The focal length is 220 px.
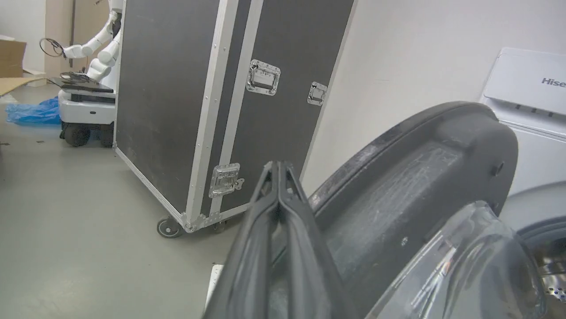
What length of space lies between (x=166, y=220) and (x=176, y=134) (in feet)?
1.302

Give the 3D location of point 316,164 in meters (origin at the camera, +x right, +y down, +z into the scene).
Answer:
(0.202, 0.063, 1.293)

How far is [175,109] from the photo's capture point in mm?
807

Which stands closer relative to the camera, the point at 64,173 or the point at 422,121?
the point at 422,121

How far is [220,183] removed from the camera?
816 mm

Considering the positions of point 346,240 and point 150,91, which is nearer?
point 346,240

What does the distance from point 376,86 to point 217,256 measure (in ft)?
3.449

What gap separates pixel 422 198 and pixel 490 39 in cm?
99.5

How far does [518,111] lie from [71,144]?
233.1 cm

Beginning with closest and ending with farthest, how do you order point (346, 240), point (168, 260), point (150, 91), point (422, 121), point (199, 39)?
point (346, 240) → point (422, 121) → point (199, 39) → point (168, 260) → point (150, 91)

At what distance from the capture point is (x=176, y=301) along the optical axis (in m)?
0.683

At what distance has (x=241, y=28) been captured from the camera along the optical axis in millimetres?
661

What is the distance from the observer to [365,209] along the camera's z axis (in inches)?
5.06

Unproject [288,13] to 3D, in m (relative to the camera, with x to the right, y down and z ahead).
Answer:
(0.023, -0.508, 0.767)

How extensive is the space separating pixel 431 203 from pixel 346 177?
6.4 cm

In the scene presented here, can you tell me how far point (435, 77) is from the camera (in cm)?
86.3

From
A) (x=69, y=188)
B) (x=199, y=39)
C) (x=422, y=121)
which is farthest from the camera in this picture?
(x=69, y=188)

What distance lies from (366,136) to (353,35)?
1.702ft

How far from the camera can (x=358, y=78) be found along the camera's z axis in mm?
1086

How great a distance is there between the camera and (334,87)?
1.179m

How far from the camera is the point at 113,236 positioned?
2.847 feet

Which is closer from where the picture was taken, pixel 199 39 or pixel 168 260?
pixel 199 39

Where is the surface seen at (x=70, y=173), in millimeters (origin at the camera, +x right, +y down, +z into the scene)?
(-1250, 113, 1220)
